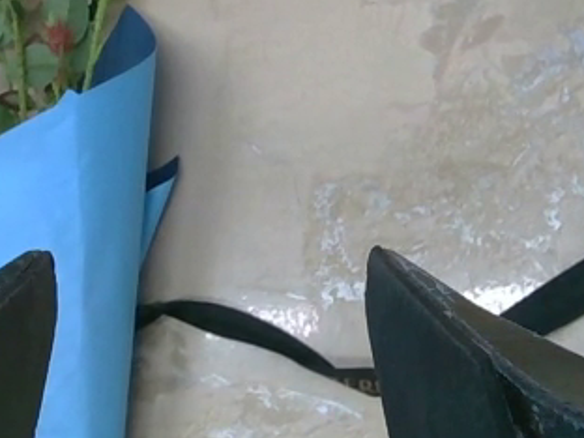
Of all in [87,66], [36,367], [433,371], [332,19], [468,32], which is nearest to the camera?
[433,371]

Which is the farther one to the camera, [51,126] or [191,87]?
[191,87]

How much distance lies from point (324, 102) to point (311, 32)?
0.051 m

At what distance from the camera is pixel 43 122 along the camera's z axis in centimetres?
39.6

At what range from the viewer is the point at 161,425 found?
454mm

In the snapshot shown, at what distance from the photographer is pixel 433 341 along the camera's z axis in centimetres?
10.7

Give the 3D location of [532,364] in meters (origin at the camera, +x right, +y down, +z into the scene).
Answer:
(0.028, 0.017, 0.090)

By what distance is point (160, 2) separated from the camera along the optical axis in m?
0.530

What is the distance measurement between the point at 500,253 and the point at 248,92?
0.190m

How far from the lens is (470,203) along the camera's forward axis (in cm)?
42.1

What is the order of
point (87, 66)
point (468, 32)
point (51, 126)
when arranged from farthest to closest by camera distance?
1. point (87, 66)
2. point (468, 32)
3. point (51, 126)

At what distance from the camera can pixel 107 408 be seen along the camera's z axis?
0.417m

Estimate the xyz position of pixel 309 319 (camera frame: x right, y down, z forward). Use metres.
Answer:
(0.009, 0.058, 0.437)

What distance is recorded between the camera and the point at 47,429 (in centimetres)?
40.2

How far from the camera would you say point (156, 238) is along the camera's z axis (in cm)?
48.5

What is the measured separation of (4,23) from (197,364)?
11.28 inches

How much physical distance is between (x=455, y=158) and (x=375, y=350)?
0.989 feet

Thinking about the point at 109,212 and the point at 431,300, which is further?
the point at 109,212

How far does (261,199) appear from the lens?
0.466 meters

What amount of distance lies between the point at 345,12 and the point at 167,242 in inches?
7.45

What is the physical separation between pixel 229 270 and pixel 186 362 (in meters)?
0.063

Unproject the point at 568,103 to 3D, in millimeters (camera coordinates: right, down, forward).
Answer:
(149, -63, 414)

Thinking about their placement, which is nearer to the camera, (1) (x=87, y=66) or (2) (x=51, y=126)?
(2) (x=51, y=126)
